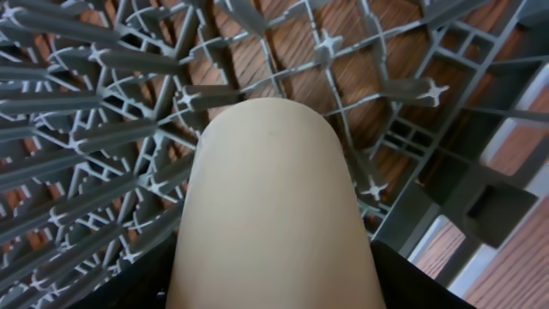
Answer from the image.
From this vantage point, how far off is the spot at (135,14)?
[1] 9.5 cm [2] 21.0 cm [3] 14.1 cm [4] 31.2 cm
=> 2
Now find how far the spot at (55,252) is from the spot at (332,45).
[1] 30.8 cm [2] 66.0 cm
=> 1
What distance is the spot at (332,45) from the camera at?
[1] 82.7 cm [2] 29.4 cm [3] 17.5 cm [4] 49.3 cm
=> 3
How far do you reckon the spot at (301,245) is from the spot at (364,131)?
[1] 2.9 cm [2] 15.3 cm [3] 5.0 cm [4] 8.8 cm
=> 2
I want to know how far the spot at (199,95) is from the camera.
[1] 78.8 cm [2] 17.7 cm [3] 47.9 cm [4] 29.1 cm
=> 2
ok so the spot at (55,252) and the spot at (121,61), which one is further away from the camera in this shot
[1] the spot at (121,61) [2] the spot at (55,252)
=> 2
Which lies at a shorter distance from the camera: the spot at (301,245) or the spot at (364,131)?
[1] the spot at (364,131) [2] the spot at (301,245)
=> 2
Estimate the distance that separates the spot at (135,14) and the spot at (121,61).
[1] 3.2 cm [2] 6.5 cm
=> 2
